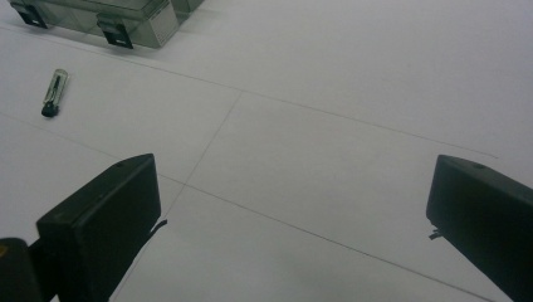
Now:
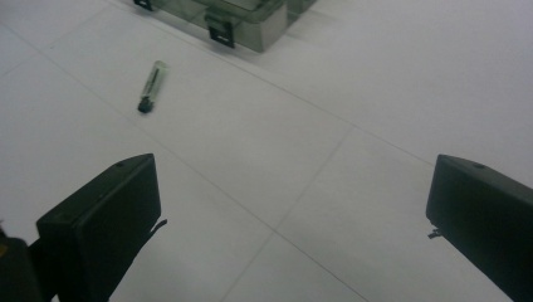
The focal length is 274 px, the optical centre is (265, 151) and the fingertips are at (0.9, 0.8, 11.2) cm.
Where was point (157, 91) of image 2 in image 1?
[61, 96]
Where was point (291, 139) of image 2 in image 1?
[191, 111]
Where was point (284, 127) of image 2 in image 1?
[185, 103]
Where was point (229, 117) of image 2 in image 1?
[134, 105]
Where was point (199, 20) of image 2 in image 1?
[96, 30]
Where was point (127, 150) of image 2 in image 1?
[36, 152]
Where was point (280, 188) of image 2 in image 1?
[186, 150]
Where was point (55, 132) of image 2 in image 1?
out of view
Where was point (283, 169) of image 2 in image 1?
[187, 135]
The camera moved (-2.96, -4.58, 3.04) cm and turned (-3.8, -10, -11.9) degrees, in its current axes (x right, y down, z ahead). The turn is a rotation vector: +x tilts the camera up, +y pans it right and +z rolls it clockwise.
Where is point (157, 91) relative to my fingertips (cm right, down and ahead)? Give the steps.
Match in image 1: (61, 96)
Lens distortion: small
Without the rotation = (61, 96) rotated by (3.8, 10, 11.9) degrees = (140, 50)
Shift in y = 50 - 91 = -41 px
Pixels from centre = 50 - 151 = -101 px
Depth = (focal length × move down - pixels from centre × move ahead) / shift = (274 × (-4.58) - (-101) × 3.04) / (-41) = (-1254.92 - (-307.04)) / (-41) = -947.88 / (-41) = 23.1 cm
Right of the camera = (x - centre x) × depth / focal length = (157 - 265) × 23.1 / 274 = -9.1 cm
Down from the camera = (y - centre y) × depth / focal length = (91 - 151) × 23.1 / 274 = -5.1 cm
From the fingertips = (right, down, depth) - fingertips = (-9.1, -5.1, 23.1) - (0.9, 0.8, 11.2) = (-10.0, -5.9, 11.9) cm
Is that point where the fingertips would close? no
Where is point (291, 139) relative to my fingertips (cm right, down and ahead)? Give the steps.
Match in image 1: (191, 111)
Lens distortion: small
Without the rotation = (191, 111) rotated by (3.8, 10, 11.9) degrees = (251, 84)
Shift in y = 84 - 139 = -55 px
Pixels from centre = 84 - 151 = -67 px
Depth = (focal length × move down - pixels from centre × move ahead) / shift = (274 × (-4.58) - (-67) × 3.04) / (-55) = (-1254.92 - (-203.68)) / (-55) = -1051.24 / (-55) = 19.1 cm
Right of the camera = (x - centre x) × depth / focal length = (291 - 265) × 19.1 / 274 = 1.8 cm
Down from the camera = (y - centre y) × depth / focal length = (139 - 151) × 19.1 / 274 = -0.8 cm
From the fingertips = (right, down, depth) - fingertips = (1.8, -0.8, 19.1) - (0.9, 0.8, 11.2) = (0.9, -1.6, 7.9) cm
Is that point where the fingertips would close? no
